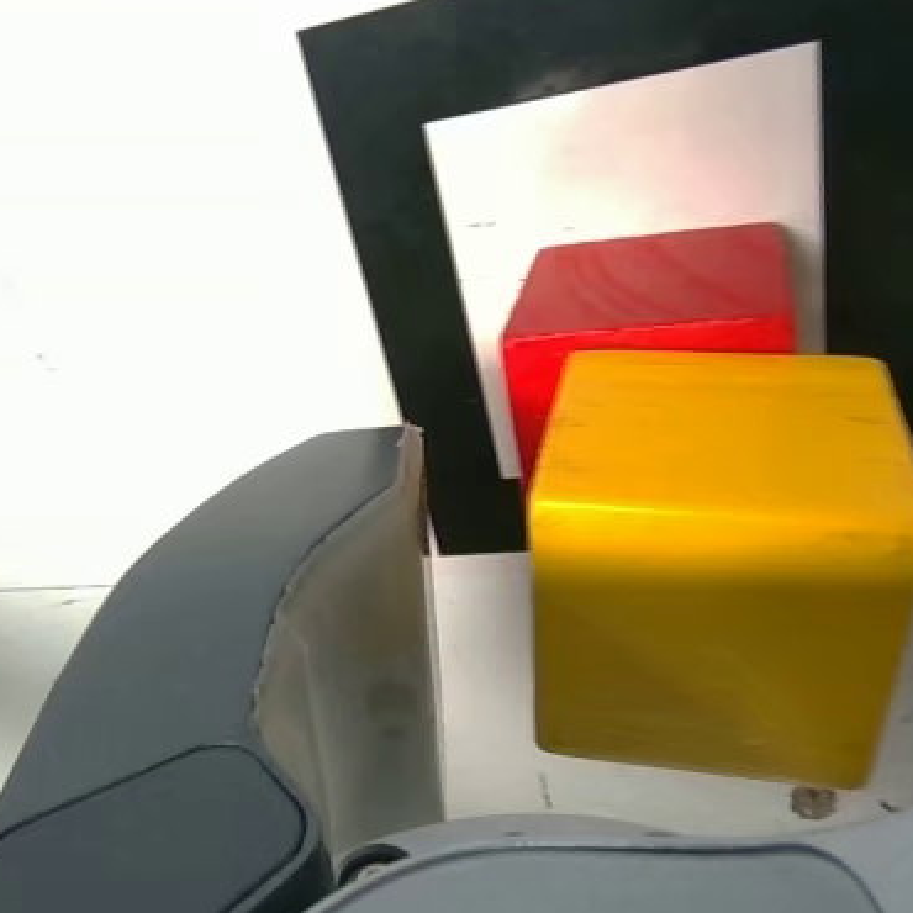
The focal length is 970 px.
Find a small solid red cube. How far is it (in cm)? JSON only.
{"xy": [699, 289], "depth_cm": 13.9}
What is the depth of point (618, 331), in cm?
13.4
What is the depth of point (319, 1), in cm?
15.5
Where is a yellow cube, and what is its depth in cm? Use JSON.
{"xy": [731, 512], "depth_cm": 9.9}
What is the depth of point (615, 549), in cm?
10.3
